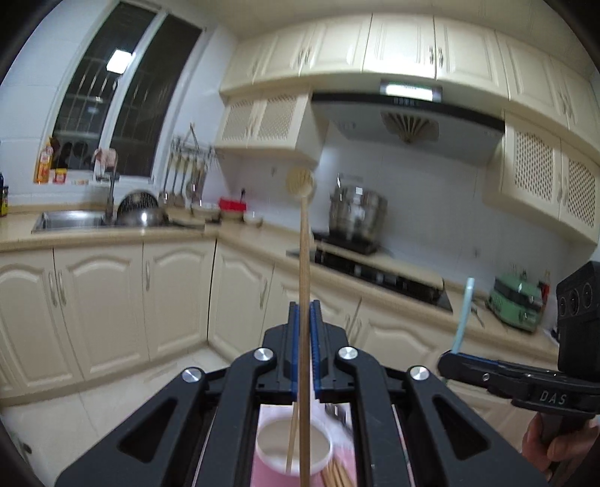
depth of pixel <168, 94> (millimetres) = 1141
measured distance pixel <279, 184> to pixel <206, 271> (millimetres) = 848
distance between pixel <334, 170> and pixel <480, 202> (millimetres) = 949
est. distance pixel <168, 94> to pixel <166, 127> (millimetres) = 260
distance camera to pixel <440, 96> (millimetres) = 751
